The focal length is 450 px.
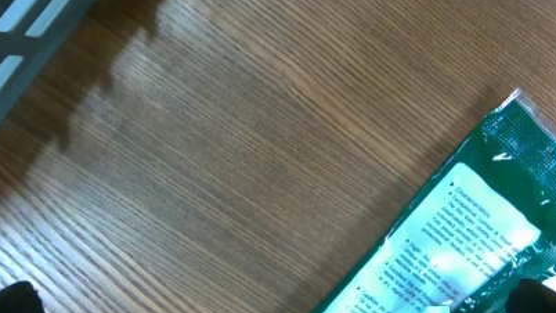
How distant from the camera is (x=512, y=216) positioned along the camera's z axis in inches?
8.71

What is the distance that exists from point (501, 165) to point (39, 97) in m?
0.241

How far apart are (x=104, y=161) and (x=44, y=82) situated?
0.170ft

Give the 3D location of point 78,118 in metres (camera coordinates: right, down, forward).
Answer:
(-0.106, -0.020, 0.237)

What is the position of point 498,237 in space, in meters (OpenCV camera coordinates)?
(0.109, 0.040, 0.221)

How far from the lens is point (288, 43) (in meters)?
0.230

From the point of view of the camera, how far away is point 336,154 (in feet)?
0.768

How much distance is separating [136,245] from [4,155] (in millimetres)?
86

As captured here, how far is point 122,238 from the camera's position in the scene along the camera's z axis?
0.797 feet

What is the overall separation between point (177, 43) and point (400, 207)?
0.144 metres

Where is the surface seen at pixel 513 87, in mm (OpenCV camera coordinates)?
(121, -35, 227)

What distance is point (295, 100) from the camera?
0.761 ft

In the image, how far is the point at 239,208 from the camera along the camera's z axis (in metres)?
0.239

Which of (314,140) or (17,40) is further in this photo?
(314,140)

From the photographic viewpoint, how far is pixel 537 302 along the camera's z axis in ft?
0.277

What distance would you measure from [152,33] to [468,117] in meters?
0.168

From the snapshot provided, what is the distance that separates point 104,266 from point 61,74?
10.6 centimetres

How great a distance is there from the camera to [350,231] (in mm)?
238

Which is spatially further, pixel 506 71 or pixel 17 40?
pixel 506 71

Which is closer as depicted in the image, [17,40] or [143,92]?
[17,40]

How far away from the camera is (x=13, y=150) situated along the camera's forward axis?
0.240 metres
